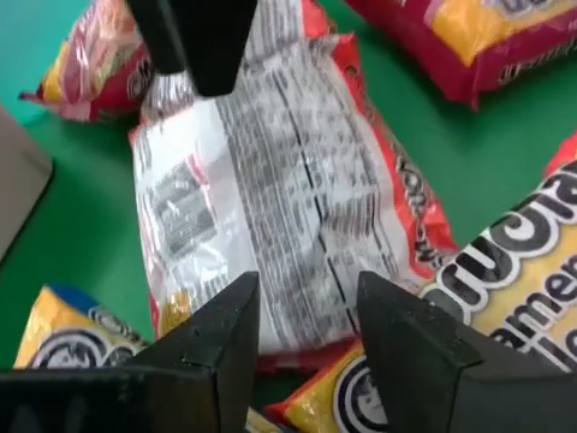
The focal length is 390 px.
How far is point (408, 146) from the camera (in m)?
0.17
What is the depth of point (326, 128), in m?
0.13
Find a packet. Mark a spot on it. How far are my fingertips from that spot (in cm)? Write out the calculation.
Where the fingertips would meet: pixel (310, 288), depth ≈ 11.0 cm
Packet: pixel (285, 193), depth ≈ 12.0 cm
Forward = object depth - fingertip depth = 12.0 - 11.0 = 1.0 cm
Right of the fingertips ≈ -0.7 cm
Down from the fingertips ≈ -2.7 cm
Distance = √(forward² + right² + down²) = √(1.0² + (-0.7)² + (-2.7)²) = 3.0 cm
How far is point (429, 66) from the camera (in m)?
0.16
